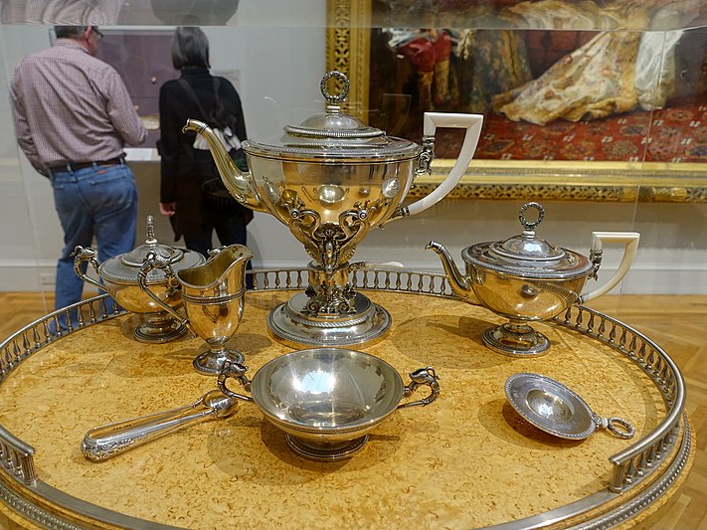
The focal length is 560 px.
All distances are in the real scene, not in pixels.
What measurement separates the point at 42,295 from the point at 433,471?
1.73 meters

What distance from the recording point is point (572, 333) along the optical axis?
84cm

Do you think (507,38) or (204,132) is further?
(507,38)

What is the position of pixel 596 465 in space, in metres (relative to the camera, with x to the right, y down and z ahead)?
(0.23, 0.19, 0.53)

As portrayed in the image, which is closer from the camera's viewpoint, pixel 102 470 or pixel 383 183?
pixel 102 470

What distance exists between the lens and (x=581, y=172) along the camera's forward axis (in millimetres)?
1725

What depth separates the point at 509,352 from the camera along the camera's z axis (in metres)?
0.76

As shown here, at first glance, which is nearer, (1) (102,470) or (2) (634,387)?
(1) (102,470)

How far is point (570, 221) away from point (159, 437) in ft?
5.02

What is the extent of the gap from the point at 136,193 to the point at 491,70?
1.08 metres

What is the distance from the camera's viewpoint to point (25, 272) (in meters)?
1.87

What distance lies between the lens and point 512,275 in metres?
0.70

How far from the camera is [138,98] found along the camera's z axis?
1536 millimetres

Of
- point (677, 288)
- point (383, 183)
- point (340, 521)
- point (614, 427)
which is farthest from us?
point (677, 288)

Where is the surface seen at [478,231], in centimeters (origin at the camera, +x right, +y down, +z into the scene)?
(39, -11, 175)

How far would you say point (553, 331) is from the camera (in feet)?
2.77

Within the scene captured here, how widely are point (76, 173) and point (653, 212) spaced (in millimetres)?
1700

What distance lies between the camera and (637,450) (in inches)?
19.2

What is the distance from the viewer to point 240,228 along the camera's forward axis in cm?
162

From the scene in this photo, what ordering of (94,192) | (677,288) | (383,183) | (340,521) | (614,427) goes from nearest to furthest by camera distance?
(340,521) < (614,427) < (383,183) < (94,192) < (677,288)

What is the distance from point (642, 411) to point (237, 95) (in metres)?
1.28

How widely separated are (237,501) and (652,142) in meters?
1.72

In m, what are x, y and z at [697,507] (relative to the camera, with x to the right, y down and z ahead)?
(0.68, 0.48, 1.11)
